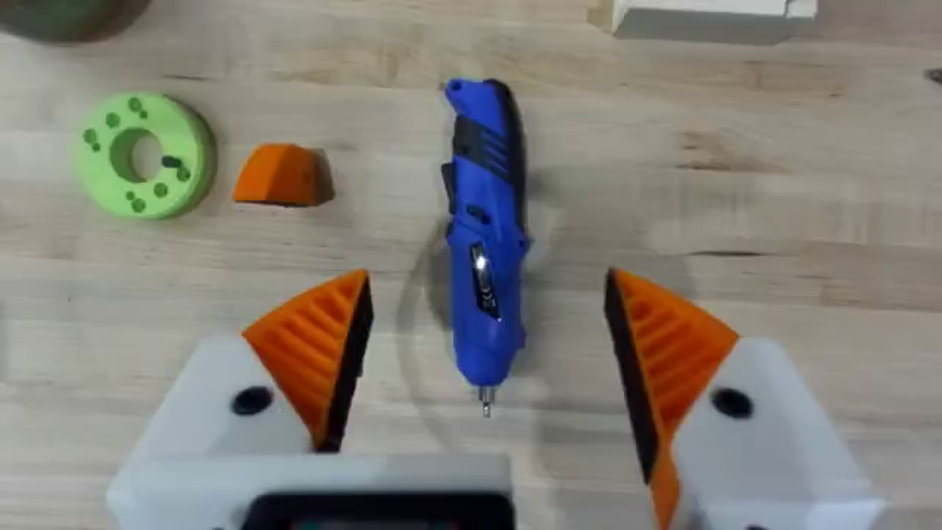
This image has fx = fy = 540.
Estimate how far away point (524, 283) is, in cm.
38.8
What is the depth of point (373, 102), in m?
0.383
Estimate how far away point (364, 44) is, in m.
0.381
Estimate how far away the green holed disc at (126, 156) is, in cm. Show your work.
Actual span ≈ 9.0 cm
Edges: (77, 156), (214, 156)
Span in pixels = 214 - 77 = 137 px
Depth = focal length × actual span / span in pixels = 540 × 9.0 / 137 = 35.5 cm
